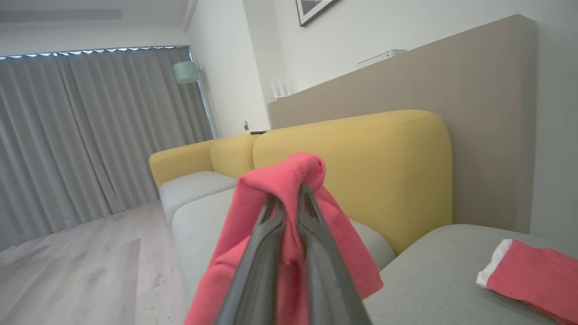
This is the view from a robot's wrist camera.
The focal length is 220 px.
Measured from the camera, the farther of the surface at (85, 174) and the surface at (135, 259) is the surface at (85, 174).
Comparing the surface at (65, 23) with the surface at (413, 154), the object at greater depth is the surface at (65, 23).
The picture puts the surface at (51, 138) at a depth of 2.5 meters.
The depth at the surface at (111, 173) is 2.8 meters.
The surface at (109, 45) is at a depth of 2.7 meters.
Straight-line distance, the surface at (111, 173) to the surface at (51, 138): 0.7 meters.
